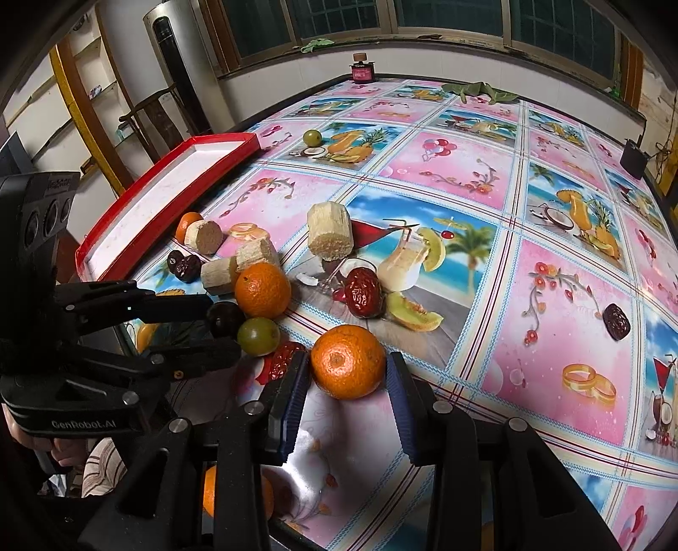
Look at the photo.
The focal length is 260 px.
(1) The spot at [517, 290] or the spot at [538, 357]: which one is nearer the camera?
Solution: spot at [538, 357]
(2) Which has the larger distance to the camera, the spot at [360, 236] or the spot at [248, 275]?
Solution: spot at [360, 236]
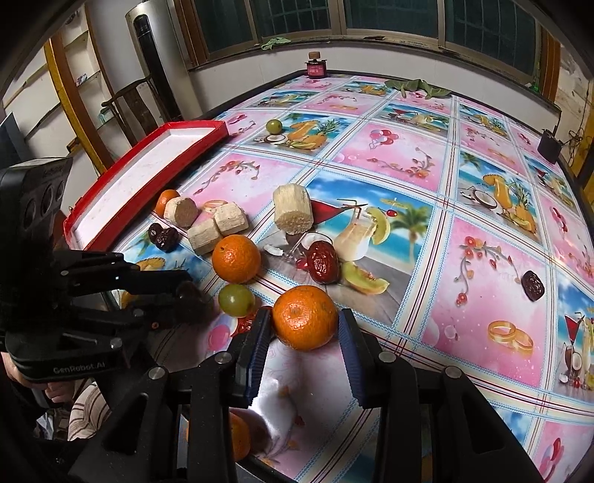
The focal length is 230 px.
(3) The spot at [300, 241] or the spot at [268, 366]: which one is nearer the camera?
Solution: spot at [268, 366]
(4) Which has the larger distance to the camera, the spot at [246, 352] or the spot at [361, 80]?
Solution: spot at [361, 80]
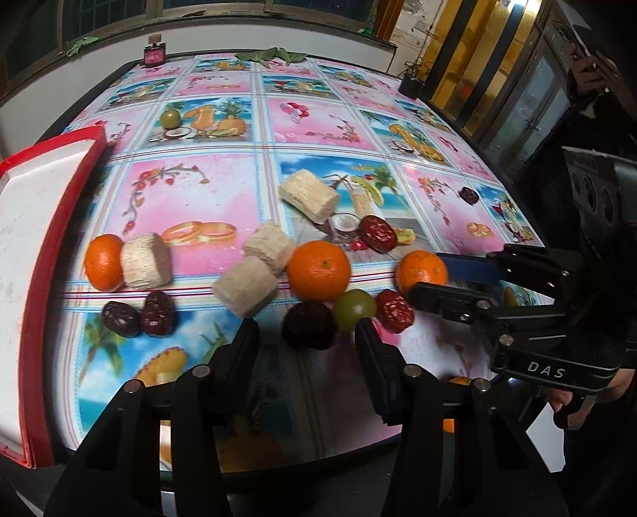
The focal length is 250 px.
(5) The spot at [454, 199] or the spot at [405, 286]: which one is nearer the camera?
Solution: spot at [405, 286]
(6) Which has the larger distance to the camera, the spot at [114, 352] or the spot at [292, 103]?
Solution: spot at [292, 103]
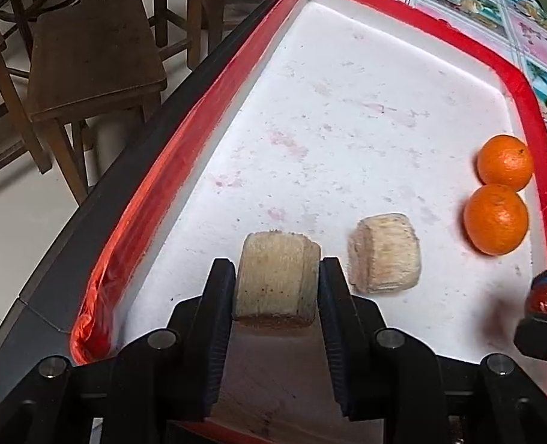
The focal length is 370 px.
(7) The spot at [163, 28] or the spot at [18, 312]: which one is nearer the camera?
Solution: spot at [18, 312]
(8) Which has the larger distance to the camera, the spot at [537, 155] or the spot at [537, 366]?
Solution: spot at [537, 155]
